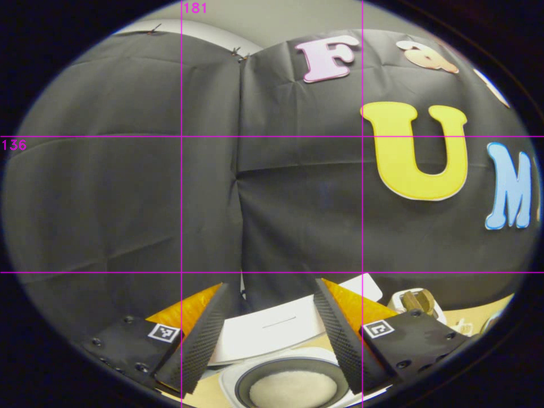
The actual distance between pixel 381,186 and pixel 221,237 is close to 60.8 cm.
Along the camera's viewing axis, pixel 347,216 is 51.1 cm out.
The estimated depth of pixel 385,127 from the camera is 39.1 cm.
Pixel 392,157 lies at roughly 40.1 cm from the camera.
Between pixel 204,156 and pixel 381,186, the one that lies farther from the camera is pixel 204,156.
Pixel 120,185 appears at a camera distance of 37.9 cm.
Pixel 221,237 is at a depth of 69.6 cm.
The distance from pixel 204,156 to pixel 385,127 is 61.0 cm.
